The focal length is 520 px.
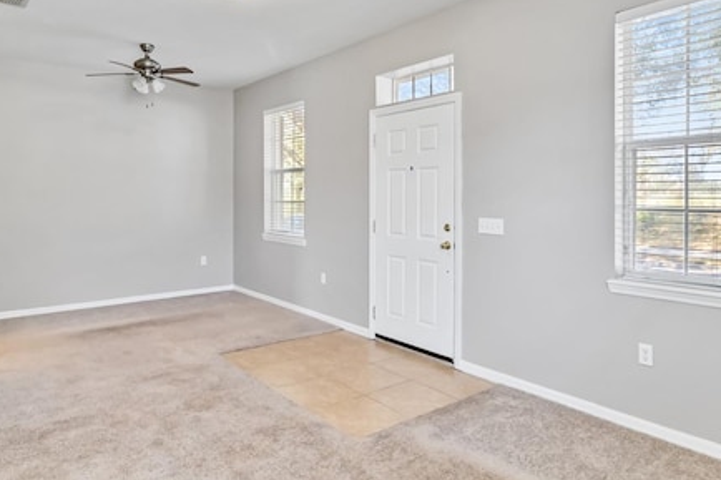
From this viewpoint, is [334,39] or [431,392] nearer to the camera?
[431,392]

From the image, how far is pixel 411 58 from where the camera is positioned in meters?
4.25

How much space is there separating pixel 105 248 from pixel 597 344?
5194 mm

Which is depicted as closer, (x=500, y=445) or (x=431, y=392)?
(x=500, y=445)

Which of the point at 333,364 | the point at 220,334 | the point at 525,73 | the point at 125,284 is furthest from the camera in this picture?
the point at 125,284

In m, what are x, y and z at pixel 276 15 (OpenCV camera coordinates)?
(-0.67, -1.79, 4.02)

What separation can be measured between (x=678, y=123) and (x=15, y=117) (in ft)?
19.2

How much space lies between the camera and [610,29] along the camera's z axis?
301cm

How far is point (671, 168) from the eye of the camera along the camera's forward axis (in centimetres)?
286

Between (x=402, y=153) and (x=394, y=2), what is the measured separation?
3.94 ft

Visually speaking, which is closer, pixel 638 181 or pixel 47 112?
pixel 638 181

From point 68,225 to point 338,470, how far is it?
4625mm

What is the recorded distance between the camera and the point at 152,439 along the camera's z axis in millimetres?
2798

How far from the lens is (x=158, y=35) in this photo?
176 inches

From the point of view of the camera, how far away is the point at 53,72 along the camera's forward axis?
540cm

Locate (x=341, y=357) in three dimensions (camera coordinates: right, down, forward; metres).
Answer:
(-0.16, 0.95, 4.26)

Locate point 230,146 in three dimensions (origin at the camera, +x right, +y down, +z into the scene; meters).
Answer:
(-1.77, -1.26, 6.88)

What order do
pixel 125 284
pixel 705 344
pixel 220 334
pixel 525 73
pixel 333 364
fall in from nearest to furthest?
pixel 705 344 → pixel 525 73 → pixel 333 364 → pixel 220 334 → pixel 125 284

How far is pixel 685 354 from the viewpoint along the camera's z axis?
9.29 ft

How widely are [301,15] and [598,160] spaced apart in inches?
97.1

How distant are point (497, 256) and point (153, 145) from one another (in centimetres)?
448

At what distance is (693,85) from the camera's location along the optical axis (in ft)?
8.95

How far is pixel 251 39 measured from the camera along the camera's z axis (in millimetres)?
4611
